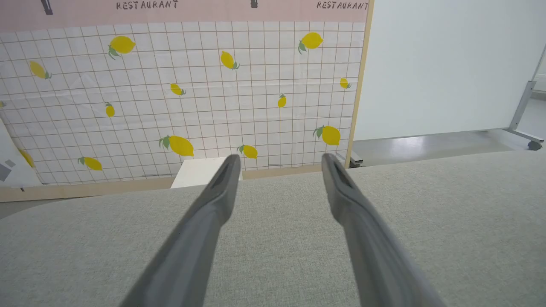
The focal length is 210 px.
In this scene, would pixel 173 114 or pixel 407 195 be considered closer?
pixel 407 195

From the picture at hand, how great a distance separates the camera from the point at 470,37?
0.96m

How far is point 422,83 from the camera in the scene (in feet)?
3.39

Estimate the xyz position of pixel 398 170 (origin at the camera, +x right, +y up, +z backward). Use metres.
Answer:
(0.214, -0.041, -0.351)

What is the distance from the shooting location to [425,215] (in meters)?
0.25

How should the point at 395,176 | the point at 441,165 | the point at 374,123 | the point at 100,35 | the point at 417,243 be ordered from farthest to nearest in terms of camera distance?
the point at 374,123 > the point at 100,35 > the point at 441,165 > the point at 395,176 > the point at 417,243

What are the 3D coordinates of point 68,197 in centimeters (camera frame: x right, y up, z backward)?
(-85.7, -21.6, -85.0)

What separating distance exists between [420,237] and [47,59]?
1.02 meters

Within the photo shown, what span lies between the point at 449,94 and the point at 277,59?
0.99 m

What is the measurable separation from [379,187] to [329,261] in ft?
0.51

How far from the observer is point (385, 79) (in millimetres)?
997

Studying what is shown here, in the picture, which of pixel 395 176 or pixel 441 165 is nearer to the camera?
pixel 395 176

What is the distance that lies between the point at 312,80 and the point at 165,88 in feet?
1.69

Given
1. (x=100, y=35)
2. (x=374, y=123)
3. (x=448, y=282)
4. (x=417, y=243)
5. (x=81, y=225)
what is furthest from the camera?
(x=374, y=123)

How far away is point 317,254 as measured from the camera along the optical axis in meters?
0.21

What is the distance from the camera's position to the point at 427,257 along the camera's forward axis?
0.649 ft

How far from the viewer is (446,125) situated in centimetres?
117.1

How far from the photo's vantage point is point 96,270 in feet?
0.66

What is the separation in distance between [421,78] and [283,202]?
1.12 meters

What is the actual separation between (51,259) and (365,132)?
118.4 centimetres

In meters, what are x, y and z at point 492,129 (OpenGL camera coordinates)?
(1.390, 0.108, -1.251)

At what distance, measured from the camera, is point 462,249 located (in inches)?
7.99

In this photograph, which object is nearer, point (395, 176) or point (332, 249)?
point (332, 249)
